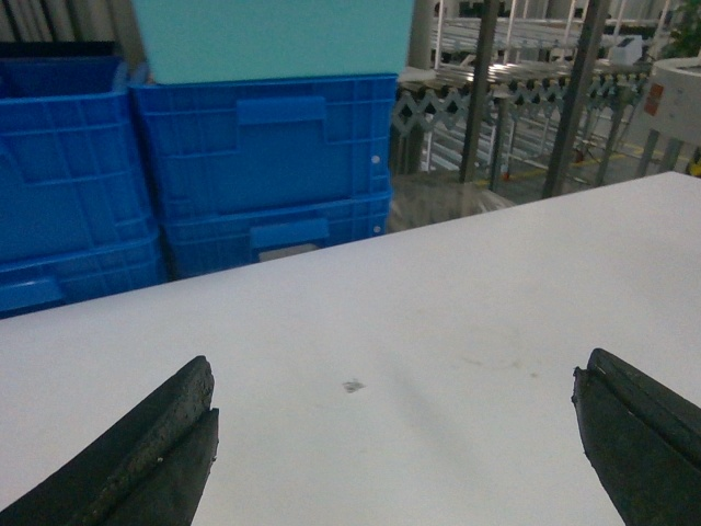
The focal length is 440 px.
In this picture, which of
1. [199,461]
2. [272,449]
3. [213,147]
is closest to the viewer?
[199,461]

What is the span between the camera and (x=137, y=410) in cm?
8.0

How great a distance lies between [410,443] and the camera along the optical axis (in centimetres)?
33.0

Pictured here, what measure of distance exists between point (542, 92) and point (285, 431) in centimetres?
180.9

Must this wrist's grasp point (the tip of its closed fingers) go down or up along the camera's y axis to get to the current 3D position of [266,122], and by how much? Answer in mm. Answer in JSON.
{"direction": "up", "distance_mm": 195}

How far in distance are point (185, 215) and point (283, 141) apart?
148 mm

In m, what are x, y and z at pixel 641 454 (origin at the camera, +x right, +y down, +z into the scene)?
(0.052, 0.034, 0.083)

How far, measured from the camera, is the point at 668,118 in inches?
61.70

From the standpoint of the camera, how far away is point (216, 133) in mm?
505

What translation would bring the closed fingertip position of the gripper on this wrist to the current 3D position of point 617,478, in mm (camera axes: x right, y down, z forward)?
(41, 18, -13)

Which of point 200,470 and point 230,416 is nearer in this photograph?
point 200,470

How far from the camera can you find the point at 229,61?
46.9 cm

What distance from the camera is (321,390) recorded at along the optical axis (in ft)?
1.217

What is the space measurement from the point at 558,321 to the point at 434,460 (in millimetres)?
231

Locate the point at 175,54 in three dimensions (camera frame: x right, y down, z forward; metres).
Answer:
(-0.189, -0.220, 0.446)

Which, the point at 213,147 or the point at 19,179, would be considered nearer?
the point at 19,179

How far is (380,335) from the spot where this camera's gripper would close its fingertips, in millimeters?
344

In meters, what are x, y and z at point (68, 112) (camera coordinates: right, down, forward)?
(-0.271, -0.147, 0.407)

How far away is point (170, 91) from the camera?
464 mm

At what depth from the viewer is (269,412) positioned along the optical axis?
35.0cm

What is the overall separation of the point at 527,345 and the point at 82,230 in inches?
18.49

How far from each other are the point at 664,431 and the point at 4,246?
552 mm

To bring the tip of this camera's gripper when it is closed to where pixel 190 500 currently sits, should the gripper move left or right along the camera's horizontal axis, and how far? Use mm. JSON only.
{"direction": "left", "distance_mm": 44}

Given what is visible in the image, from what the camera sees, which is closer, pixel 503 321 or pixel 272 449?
pixel 272 449

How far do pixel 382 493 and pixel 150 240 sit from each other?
37.3 centimetres

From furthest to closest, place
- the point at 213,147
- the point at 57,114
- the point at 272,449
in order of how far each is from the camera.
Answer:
the point at 213,147
the point at 57,114
the point at 272,449

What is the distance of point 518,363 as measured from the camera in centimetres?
40.9
